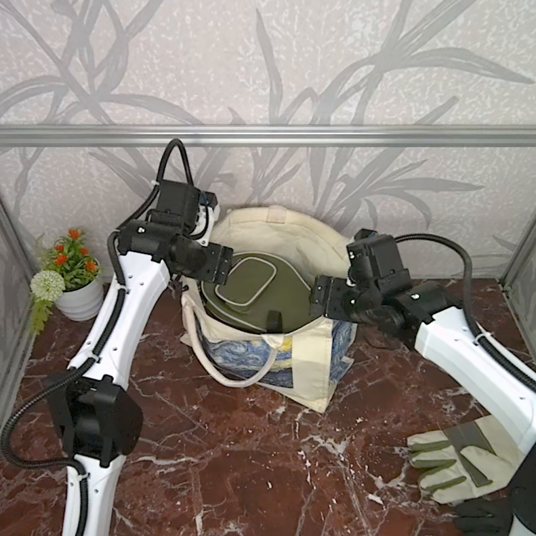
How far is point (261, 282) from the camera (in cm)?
97.3
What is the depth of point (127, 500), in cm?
89.2
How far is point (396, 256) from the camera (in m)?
0.659
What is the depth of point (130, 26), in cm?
83.7
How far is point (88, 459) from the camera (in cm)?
62.1
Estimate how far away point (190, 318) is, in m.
0.882
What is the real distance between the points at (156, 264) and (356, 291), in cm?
29.9
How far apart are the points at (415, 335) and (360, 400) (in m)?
0.445
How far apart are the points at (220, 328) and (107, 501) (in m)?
0.314
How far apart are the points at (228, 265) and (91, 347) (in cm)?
32.1
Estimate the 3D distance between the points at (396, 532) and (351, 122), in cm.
75.9
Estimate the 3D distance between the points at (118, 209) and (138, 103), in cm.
25.3
